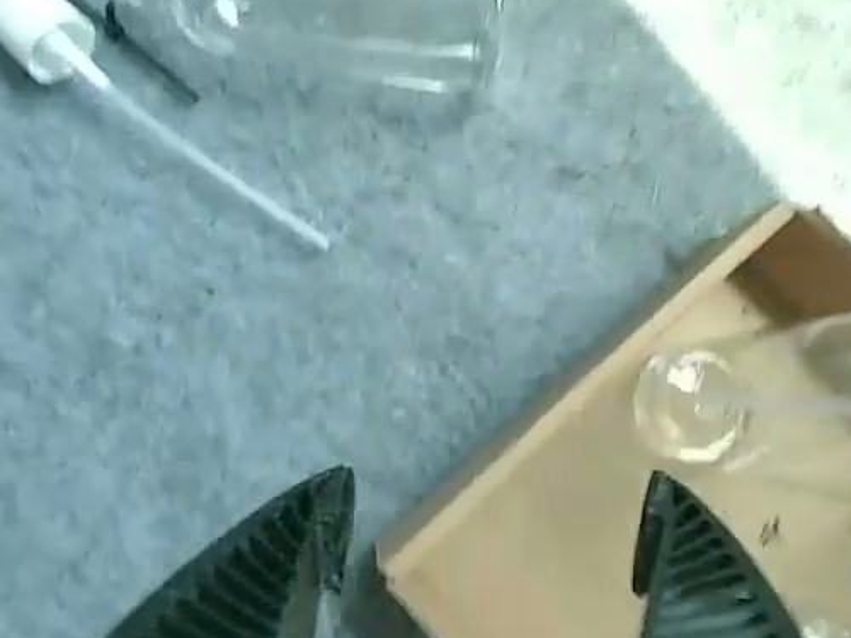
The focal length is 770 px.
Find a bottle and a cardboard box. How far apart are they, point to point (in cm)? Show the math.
Bottle: pixel (395, 16), depth ≈ 24.6 cm
Cardboard box: pixel (508, 567), depth ≈ 23.0 cm
Offset across the image ≈ 17.5 cm
Depth offset = 24.6 - 23.0 = 1.6 cm
Straight-line distance = sqrt(offset across the image^2 + depth offset^2) = sqrt(17.5^2 + 1.6^2) = 17.6 cm
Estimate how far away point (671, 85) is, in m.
0.25
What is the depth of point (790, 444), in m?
0.24
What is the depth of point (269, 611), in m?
0.09
